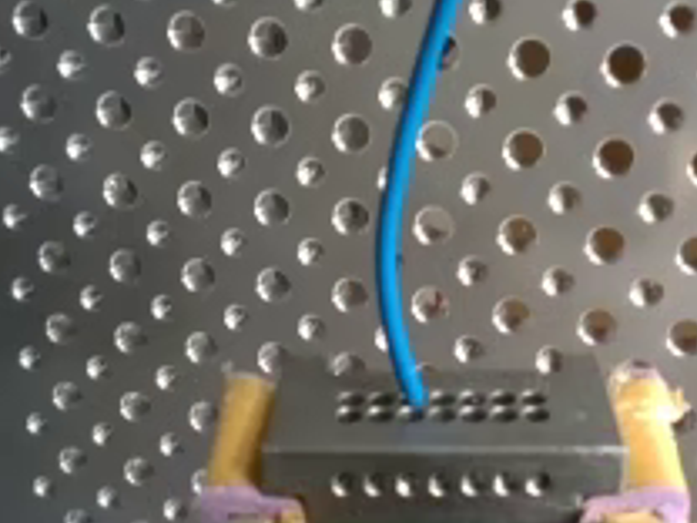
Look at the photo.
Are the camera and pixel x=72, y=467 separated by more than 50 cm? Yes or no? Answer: No
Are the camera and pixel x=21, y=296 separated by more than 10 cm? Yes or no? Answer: Yes
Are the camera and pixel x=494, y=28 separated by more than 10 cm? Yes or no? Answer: Yes
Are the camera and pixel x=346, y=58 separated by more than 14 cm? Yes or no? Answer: Yes
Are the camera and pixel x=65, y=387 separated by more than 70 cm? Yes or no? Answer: No
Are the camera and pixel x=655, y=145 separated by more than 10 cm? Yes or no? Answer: Yes
